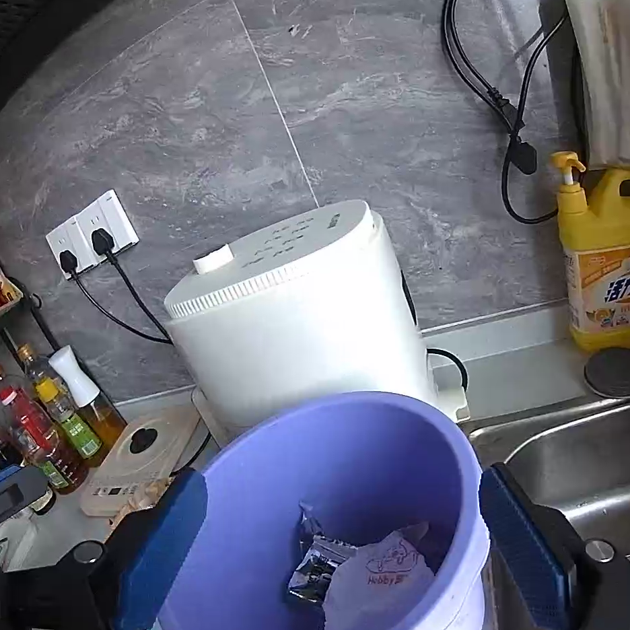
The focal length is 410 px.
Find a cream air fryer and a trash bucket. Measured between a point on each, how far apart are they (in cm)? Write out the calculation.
Cream air fryer: at (294, 312), depth ≈ 28.6 cm
Trash bucket: at (376, 464), depth ≈ 28.5 cm
Offset in the image plane ≈ 12.2 cm
Depth offset = 28.6 − 28.5 = 0.1 cm
Total distance = √(offset in the image plane² + depth offset²) = √(12.2² + 0.1²) = 12.2 cm
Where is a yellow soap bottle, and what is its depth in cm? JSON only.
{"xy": [616, 239], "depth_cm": 35.3}
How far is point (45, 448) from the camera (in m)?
0.563
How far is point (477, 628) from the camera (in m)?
0.222
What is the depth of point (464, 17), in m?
0.317
